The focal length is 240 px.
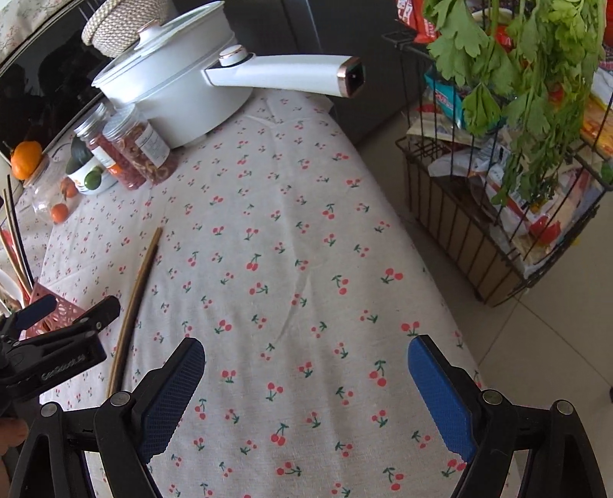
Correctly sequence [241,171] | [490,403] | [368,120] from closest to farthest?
[490,403], [241,171], [368,120]

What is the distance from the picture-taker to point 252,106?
0.406 meters

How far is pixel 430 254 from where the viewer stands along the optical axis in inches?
21.71

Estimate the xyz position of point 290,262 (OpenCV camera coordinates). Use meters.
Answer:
(-0.016, 0.004, 0.256)

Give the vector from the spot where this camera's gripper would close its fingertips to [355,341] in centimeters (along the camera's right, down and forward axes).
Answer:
(3.4, 2.7, 7.6)

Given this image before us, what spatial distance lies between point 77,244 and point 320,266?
43.4cm

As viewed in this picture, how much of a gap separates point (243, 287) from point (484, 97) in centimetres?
24.2

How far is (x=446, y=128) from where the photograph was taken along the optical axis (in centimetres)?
30.7

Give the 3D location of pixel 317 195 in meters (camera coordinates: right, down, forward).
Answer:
(0.009, -0.064, 0.286)

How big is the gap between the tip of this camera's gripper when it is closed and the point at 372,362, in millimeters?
88

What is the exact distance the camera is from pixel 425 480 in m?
0.135

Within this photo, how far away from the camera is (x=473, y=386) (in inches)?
2.89

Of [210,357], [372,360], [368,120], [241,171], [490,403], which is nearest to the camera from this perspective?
[490,403]

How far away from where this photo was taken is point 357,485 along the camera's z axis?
0.147m

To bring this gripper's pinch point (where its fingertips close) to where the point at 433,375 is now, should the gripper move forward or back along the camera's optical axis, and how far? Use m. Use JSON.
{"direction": "back", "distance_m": 0.042}

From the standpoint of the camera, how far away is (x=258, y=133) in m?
0.365

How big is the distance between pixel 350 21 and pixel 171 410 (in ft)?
2.175

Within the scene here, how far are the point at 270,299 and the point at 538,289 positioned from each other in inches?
22.29

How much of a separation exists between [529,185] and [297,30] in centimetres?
51.5

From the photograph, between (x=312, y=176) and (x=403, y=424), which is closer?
(x=403, y=424)

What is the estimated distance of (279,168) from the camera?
32.0 centimetres

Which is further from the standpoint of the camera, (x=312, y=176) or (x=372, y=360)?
(x=312, y=176)

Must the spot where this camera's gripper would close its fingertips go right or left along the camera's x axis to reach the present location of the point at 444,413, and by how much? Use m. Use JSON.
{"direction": "right", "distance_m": 0.043}

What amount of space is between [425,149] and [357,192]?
215 mm

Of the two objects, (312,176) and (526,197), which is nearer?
(526,197)

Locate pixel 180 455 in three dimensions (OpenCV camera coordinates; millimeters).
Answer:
(-114, 176, 188)

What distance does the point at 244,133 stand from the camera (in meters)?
0.376
